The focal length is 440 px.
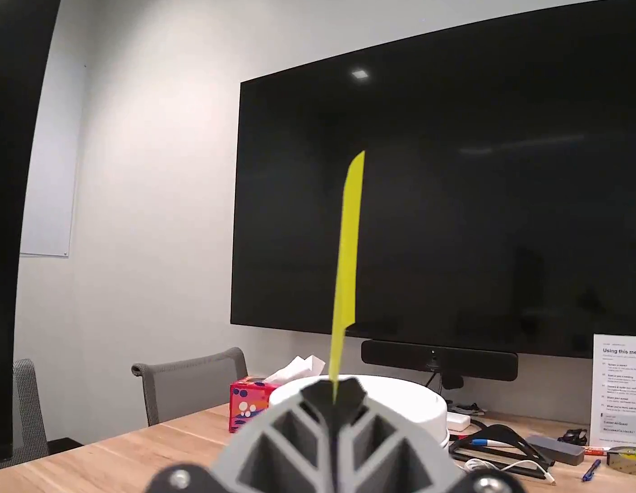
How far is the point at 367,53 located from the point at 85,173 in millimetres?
1958

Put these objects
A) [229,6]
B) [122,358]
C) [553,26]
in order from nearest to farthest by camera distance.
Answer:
[553,26] < [229,6] < [122,358]

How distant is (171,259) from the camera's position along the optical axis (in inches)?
82.83

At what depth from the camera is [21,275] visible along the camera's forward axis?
2.38 metres

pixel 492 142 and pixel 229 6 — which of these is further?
pixel 229 6

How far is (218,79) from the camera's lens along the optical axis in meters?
2.03

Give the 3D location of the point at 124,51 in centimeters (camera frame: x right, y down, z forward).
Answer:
(-113.8, -115.5, 252.2)

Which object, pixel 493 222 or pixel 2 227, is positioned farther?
pixel 493 222

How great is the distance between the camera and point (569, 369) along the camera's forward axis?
1145 millimetres

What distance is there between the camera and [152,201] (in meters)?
2.22

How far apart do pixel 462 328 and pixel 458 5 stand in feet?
3.51

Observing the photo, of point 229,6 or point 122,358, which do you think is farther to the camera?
point 122,358

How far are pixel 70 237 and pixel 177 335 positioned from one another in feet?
3.78

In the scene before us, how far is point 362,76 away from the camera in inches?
57.17

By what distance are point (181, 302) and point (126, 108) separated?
1188 millimetres

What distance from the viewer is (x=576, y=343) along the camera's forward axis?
3.412 ft

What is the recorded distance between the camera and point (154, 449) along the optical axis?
2.952 feet

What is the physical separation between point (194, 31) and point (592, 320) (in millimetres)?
2146

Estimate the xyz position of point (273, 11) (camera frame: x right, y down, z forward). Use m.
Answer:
(-0.194, -1.025, 1.886)

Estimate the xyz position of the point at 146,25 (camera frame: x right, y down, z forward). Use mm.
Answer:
(-966, -1252, 2421)

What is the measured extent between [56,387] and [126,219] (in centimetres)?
117.6

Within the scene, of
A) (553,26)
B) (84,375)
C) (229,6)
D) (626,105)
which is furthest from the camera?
(84,375)

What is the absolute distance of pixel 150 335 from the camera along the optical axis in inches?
84.60
